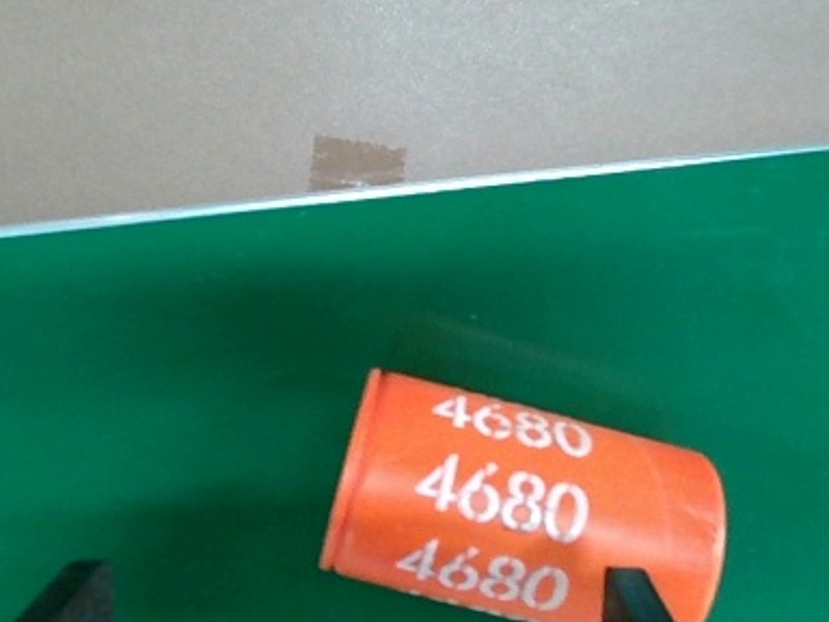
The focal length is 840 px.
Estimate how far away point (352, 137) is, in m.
0.26
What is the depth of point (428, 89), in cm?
26.1
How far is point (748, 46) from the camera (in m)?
0.26
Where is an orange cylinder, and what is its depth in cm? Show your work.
Location: (480, 502)
Opposite edges: (345, 468), (722, 562)
Size in pixels = √((722 - 345)² + (562 - 468)²) = 389 px
Actual size ≈ 7.8 cm
Distance from the camera = focal length × actual size / size in pixels = 840 × 7.8 / 389 = 16.8 cm
